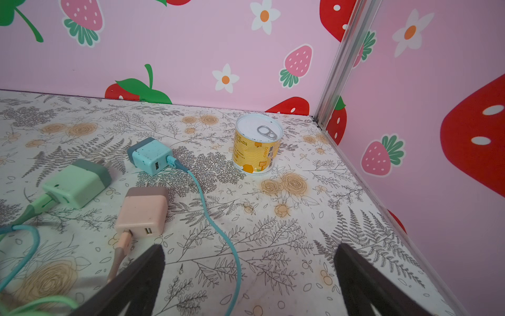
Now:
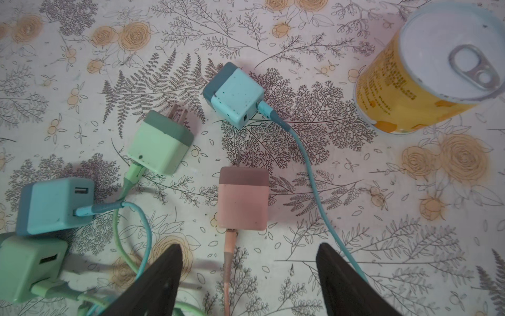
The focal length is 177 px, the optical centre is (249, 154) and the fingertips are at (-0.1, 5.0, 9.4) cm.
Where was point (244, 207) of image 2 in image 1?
[142, 210]
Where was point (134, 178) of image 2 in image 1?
[39, 207]
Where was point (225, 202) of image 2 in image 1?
[126, 208]
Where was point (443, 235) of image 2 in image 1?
[291, 225]
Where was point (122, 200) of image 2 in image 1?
[15, 225]
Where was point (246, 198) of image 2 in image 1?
[145, 203]
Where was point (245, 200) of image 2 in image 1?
[144, 204]
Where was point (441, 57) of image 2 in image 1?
[254, 129]
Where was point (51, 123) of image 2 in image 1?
out of view
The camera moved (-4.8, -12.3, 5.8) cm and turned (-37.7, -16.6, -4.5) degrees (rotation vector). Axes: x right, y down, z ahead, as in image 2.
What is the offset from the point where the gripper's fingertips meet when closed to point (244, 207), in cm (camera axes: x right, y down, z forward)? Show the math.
Match in image 1: (142, 210)
Lens distortion: small
Corrected for the turn = (142, 210) rotated by (37.7, 16.6, 4.5) degrees = (203, 83)
Shift in y = 83 - 207 = -124 px
Pixels from centre = 83 - 154 = -71 px
Depth = (focal length * move down - pixels from centre * move ahead) / shift = (177 * (-12.3) - (-71) * 5.8) / (-124) = (-2177.1 - (-411.8)) / (-124) = -1765.3 / (-124) = 14.2 cm
Right of the camera ~ -0.4 cm
Down from the camera ~ 4.1 cm
From the fingertips = (right, down, depth) - fingertips = (-0.4, 4.1, 14.2) - (-0.1, 5.0, 9.4) = (-0.3, -0.9, 4.8) cm
Between the fingers? no
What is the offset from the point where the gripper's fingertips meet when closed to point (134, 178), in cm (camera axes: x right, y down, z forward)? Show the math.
Match in image 1: (39, 207)
Lens distortion: small
Corrected for the turn = (39, 207) rotated by (37.7, 16.6, 4.5) degrees = (127, 75)
Shift in y = 75 - 178 = -103 px
Pixels from centre = 75 - 154 = -79 px
Depth = (focal length * move down - pixels from centre * move ahead) / shift = (177 * (-12.3) - (-79) * 5.8) / (-103) = (-2177.1 - (-458.2)) / (-103) = -1718.9 / (-103) = 16.7 cm
Right of the camera ~ -10.9 cm
Down from the camera ~ 2.1 cm
From the fingertips = (right, down, depth) - fingertips = (-10.9, 2.1, 16.7) - (-0.1, 5.0, 9.4) = (-10.8, -2.9, 7.3) cm
Between the fingers? no
